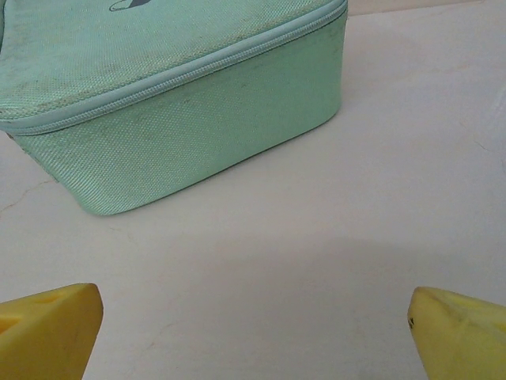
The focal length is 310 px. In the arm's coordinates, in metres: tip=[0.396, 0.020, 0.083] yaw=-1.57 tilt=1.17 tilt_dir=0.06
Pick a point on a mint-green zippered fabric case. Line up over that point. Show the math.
Mint-green zippered fabric case: at (183, 119)
Going straight down, the gripper lands at: (274, 354)
Offset right in the image ~ -0.044 m
Offset up in the image ~ 0.112 m
Image right, in the arm's axes = (cos(yaw), sin(yaw)) = (cos(-1.57), sin(-1.57)) = (0.001, -1.000)
Image up, in the arm's axes = (-sin(yaw), cos(yaw)) = (1.000, 0.001)
Move = offset right * image right + offset up * image up = -0.044 * (0.001, -1.000) + 0.112 * (1.000, 0.001) = (0.112, 0.044) m
New position = tip + move = (0.396, 0.020) + (0.112, 0.044) = (0.508, 0.064) m
Length of the move = sqrt(0.112**2 + 0.044**2) = 0.120 m
Already lined up (within 0.02 m)? 0.120 >= 0.02, so no
